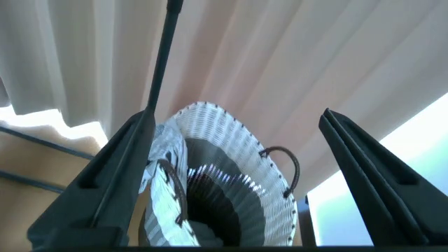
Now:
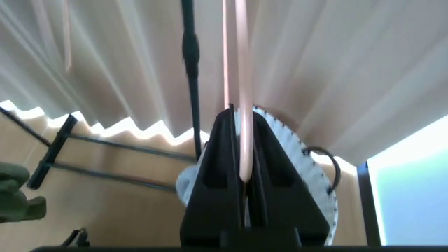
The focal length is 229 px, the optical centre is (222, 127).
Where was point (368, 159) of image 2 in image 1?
[308, 193]
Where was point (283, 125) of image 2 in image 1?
[242, 127]
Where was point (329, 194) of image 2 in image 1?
[286, 197]
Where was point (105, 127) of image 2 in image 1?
[18, 113]
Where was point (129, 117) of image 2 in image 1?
[56, 109]
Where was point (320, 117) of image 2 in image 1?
[271, 139]
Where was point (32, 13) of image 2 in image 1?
out of view
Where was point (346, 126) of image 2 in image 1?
[294, 151]
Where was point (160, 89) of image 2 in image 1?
[110, 74]
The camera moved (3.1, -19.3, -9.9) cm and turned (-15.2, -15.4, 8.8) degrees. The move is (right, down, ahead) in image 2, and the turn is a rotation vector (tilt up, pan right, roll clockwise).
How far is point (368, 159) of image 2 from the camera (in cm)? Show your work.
Match in image 1: (308, 193)
Lens distortion: small
Without the rotation = (308, 193) rotated by (15.2, 15.4, -8.8) degrees = (389, 115)
Shift in y = 115 - 159 = -44 px
Pixels from centre = 115 - 127 = -12 px
Depth = (focal length × move down - pixels from centre × move ahead) / shift = (229 × (-19.3) - (-12) × (-9.9)) / (-44) = (-4419.7 - 118.8) / (-44) = -4538.5 / (-44) = 103.1 cm
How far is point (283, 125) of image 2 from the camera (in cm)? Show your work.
Match in image 1: (242, 127)
Lens distortion: small
Without the rotation = (242, 127) rotated by (15.2, 15.4, -8.8) degrees = (304, 54)
Shift in y = 54 - 125 = -71 px
Pixels from centre = 54 - 127 = -73 px
Depth = (focal length × move down - pixels from centre × move ahead) / shift = (229 × (-19.3) - (-73) × (-9.9)) / (-71) = (-4419.7 - 722.7) / (-71) = -5142.4 / (-71) = 72.4 cm
